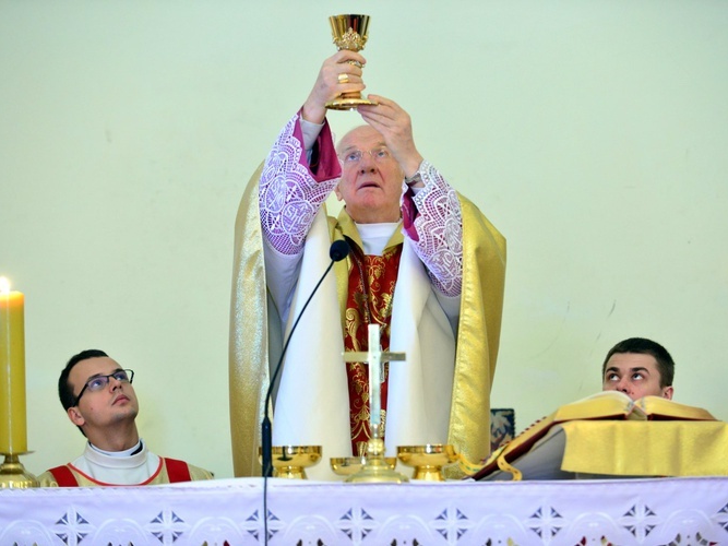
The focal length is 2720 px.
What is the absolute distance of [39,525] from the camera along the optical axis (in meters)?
4.98

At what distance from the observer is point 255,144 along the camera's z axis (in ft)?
35.2

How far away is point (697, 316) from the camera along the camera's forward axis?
10.6 meters

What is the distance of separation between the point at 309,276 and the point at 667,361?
1.70 m

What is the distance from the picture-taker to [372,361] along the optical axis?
546 centimetres

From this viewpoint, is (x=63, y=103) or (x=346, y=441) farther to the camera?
(x=63, y=103)

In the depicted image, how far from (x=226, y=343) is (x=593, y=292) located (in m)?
1.45

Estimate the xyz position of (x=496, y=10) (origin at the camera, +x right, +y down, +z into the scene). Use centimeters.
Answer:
(53, -105, 1084)

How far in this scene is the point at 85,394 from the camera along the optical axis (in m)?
9.34

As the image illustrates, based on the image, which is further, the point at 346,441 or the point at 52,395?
the point at 52,395

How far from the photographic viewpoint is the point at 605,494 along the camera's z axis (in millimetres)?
4858

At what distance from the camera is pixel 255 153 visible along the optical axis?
35.2 feet

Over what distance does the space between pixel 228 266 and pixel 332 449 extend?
3.49 metres

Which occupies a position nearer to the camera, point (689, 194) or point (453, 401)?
point (453, 401)

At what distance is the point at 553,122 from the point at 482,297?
3.09 meters

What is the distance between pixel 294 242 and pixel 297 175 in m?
0.22

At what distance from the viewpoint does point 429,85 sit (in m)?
10.8

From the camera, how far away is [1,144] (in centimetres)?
1058

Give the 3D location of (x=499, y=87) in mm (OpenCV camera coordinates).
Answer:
(535, -731, 10756)

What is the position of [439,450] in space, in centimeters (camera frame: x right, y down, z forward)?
(15, 35, 540)

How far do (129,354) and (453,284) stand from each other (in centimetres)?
299
